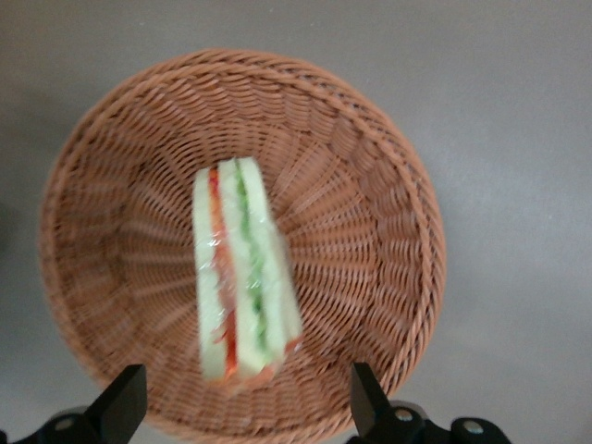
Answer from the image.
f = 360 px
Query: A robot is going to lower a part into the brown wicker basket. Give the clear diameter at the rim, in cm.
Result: 26.7 centimetres
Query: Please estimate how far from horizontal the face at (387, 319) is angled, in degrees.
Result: 66 degrees
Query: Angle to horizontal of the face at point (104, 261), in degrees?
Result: 60 degrees
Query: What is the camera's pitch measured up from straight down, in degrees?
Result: 10 degrees
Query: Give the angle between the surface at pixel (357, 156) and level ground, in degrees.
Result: 63 degrees
